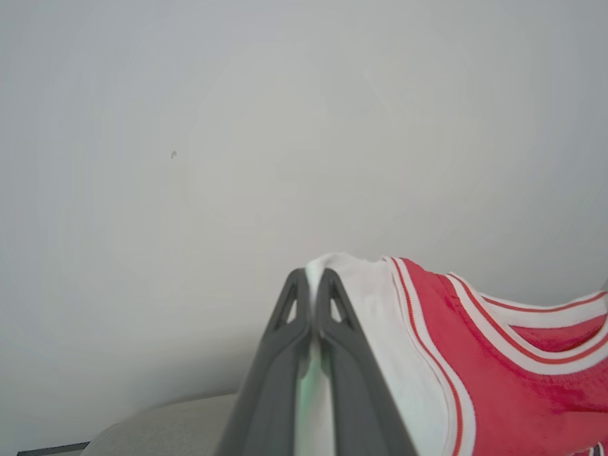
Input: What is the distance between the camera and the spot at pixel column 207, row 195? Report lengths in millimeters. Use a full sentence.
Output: The image puts the spot at pixel column 207, row 195 at a depth of 409 mm.
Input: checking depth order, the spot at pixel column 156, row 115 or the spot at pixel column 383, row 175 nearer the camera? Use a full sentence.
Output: In the comparison between the spot at pixel column 156, row 115 and the spot at pixel column 383, row 175, the closer to the camera is the spot at pixel column 156, row 115.
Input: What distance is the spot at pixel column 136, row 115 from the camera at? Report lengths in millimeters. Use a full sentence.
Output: From where the picture was taken, the spot at pixel column 136, row 115 is about 346 mm away.
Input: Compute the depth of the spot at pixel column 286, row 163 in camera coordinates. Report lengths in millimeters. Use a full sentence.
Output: The camera is separated from the spot at pixel column 286, row 163 by 390 mm.
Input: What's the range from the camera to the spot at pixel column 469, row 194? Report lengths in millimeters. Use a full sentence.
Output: The distance between the camera and the spot at pixel column 469, row 194 comes out to 438 mm.
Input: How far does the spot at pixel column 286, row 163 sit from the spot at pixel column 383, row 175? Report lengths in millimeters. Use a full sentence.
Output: A straight line from the spot at pixel column 383, row 175 to the spot at pixel column 286, row 163 would be 120 mm long.
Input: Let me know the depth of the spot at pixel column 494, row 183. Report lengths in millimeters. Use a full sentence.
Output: Looking through the camera, the spot at pixel column 494, row 183 is about 429 mm away.
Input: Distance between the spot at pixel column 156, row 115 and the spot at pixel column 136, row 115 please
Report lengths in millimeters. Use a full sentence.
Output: Measured in 3D, the distance from the spot at pixel column 156, row 115 to the spot at pixel column 136, row 115 is 20 mm.
